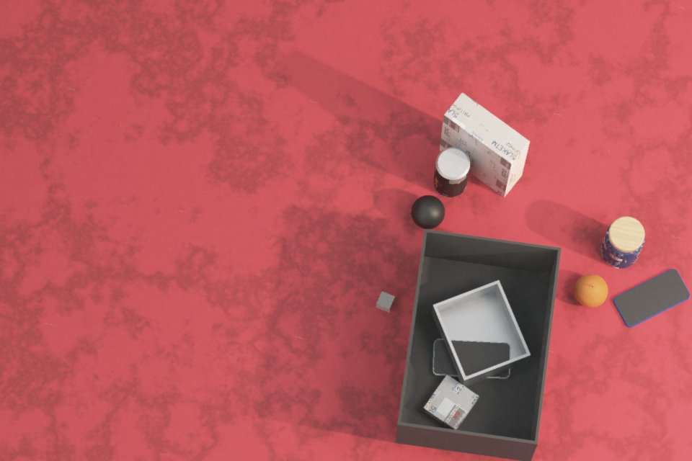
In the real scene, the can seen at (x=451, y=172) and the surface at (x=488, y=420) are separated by 0.48 m, point to point.
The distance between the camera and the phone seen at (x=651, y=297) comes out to 4.63 m.
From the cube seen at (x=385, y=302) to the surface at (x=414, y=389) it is 0.18 m.
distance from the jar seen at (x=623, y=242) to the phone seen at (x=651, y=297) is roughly 0.15 m
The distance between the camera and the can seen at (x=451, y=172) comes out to 4.59 m.
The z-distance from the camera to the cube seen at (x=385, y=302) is 4.61 m.
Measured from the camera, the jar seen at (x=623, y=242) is 4.55 m away.
